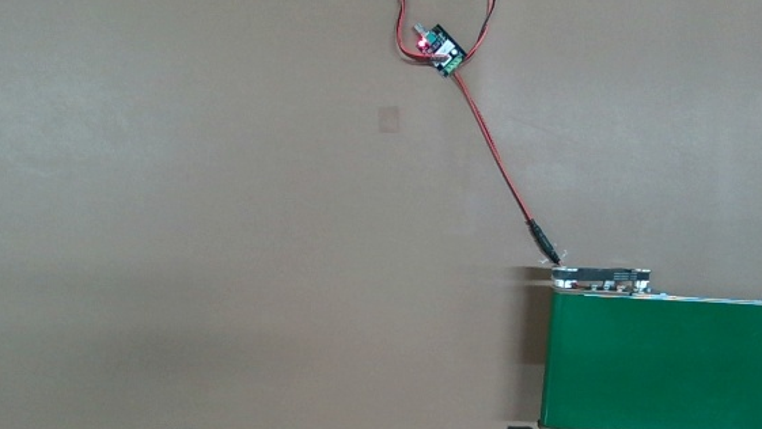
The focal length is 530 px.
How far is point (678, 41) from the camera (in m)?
0.61
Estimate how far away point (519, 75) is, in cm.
60.2
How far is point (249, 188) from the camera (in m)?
0.60
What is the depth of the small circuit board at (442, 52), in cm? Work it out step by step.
Real size ≈ 6.6 cm
Opposite edges: (418, 25), (457, 68)
Size in pixels = √((457 − 418)² + (68 − 25)²) = 58 px
Distance = focal length × real size ÷ size in pixels = 530 × 6.6 ÷ 58 = 60.3 cm
